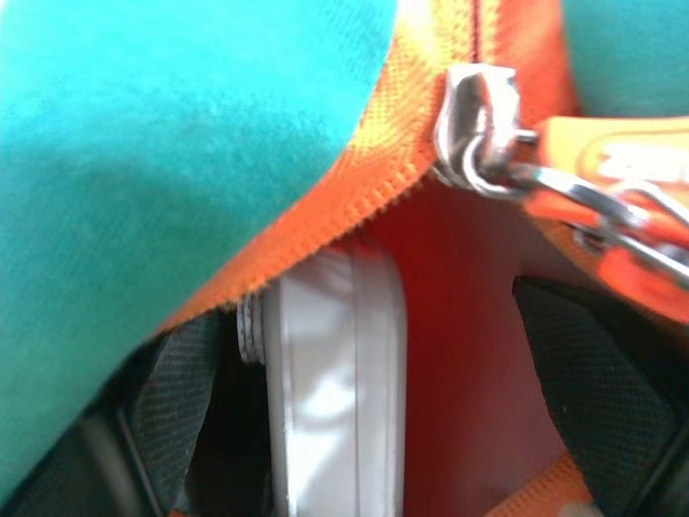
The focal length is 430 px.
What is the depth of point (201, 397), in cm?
8.1
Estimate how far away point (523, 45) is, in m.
0.060
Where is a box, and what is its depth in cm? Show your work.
Location: (333, 388)
Opposite edges: (266, 382), (405, 382)
Size in the image = 405 - 266 = 139 px
True size: about 2.5 cm
Distance = focal length * true size / size in the image = 430 * 2.5 / 139 = 7.7 cm
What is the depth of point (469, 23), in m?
0.060
